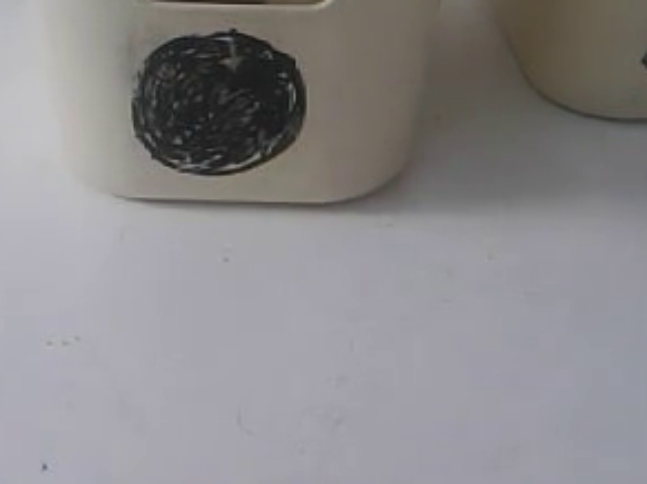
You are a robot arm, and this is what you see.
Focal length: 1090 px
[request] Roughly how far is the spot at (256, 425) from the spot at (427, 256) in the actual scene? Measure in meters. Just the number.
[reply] 0.120
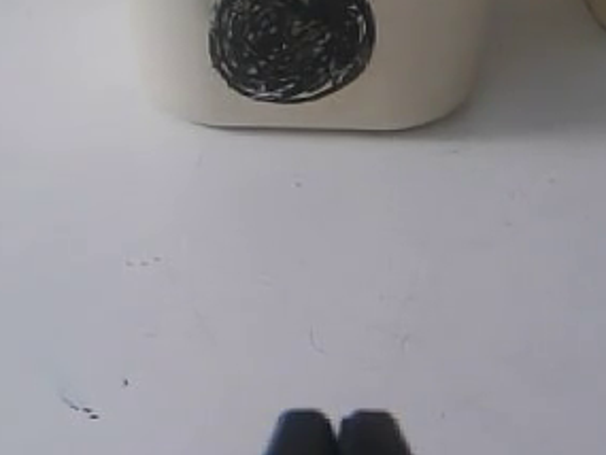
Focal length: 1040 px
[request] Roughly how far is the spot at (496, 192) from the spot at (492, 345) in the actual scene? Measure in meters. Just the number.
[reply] 0.092
